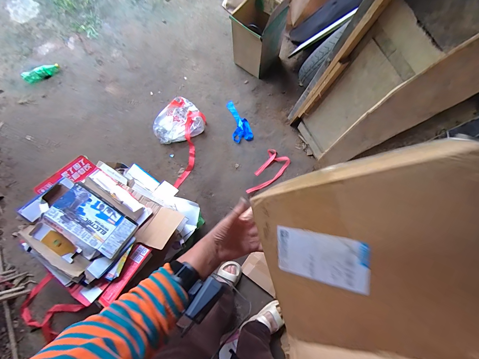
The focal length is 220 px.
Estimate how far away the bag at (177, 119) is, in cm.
133.4
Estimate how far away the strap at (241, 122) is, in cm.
139.4
